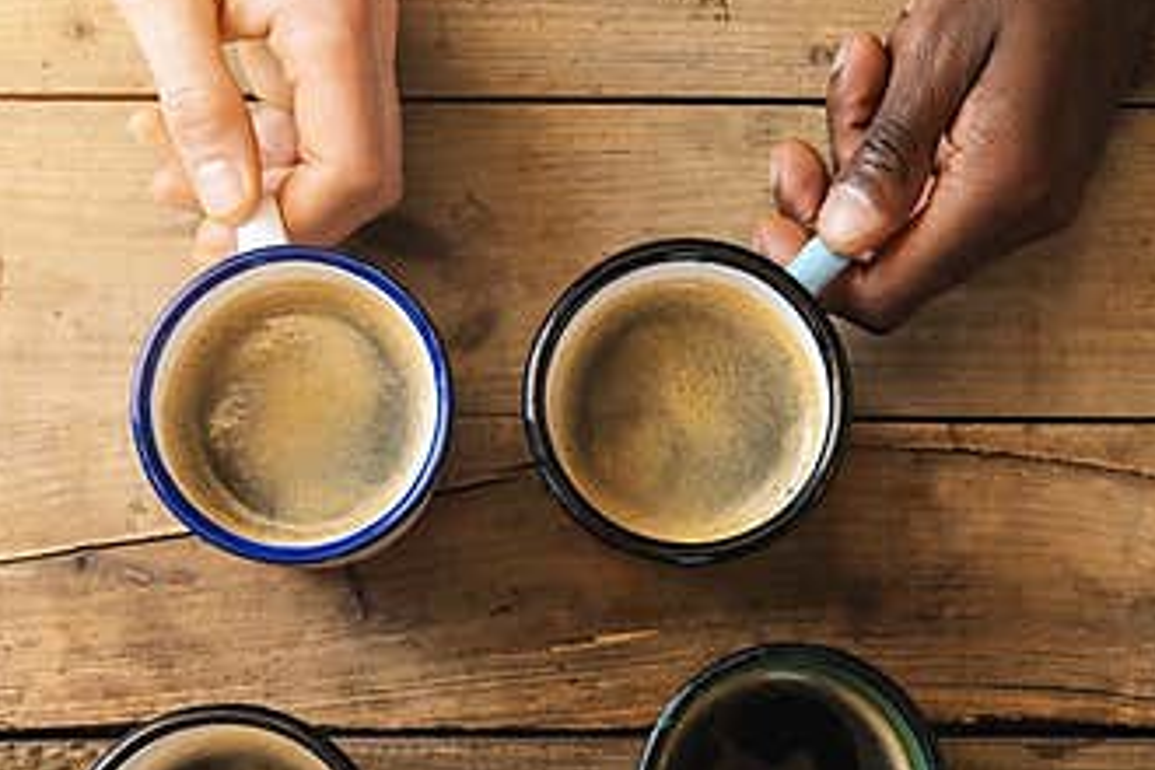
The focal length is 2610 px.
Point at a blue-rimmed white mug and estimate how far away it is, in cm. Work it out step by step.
Pixel: (292, 404)
Edge pixels: (250, 218), (334, 565)
Apparent size = √((334 − 250)² + (565 − 218)²) = 357 px
Real size ≈ 9.8 cm
Depth = focal length × real size / apparent size = 2610 × 9.8 / 357 = 71.6 cm
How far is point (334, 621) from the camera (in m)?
0.754
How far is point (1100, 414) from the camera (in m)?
0.770
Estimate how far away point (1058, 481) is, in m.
0.767
